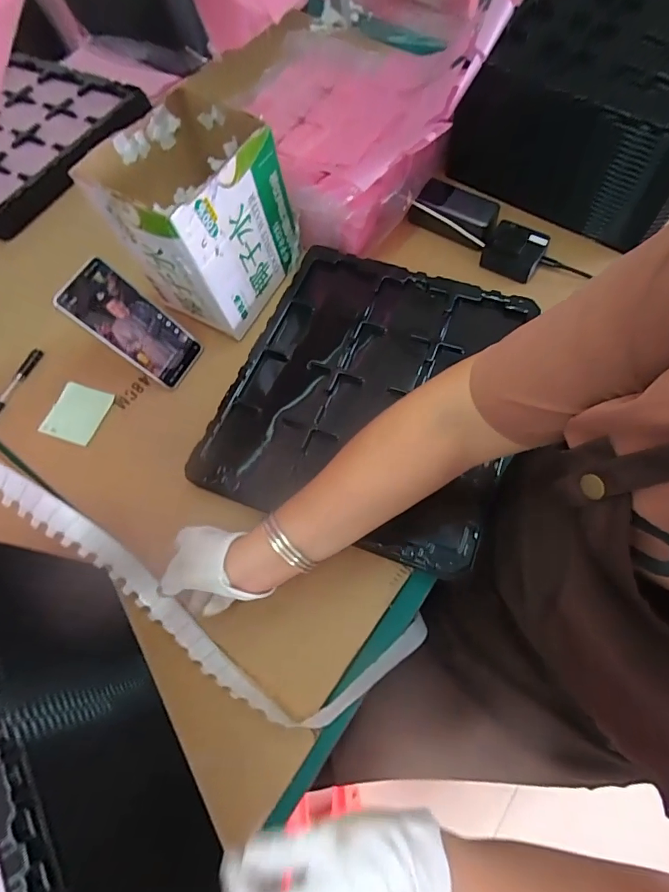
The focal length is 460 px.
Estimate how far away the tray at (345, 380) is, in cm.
59.8
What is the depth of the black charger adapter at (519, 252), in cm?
67.9
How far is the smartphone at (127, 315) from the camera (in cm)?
57.3
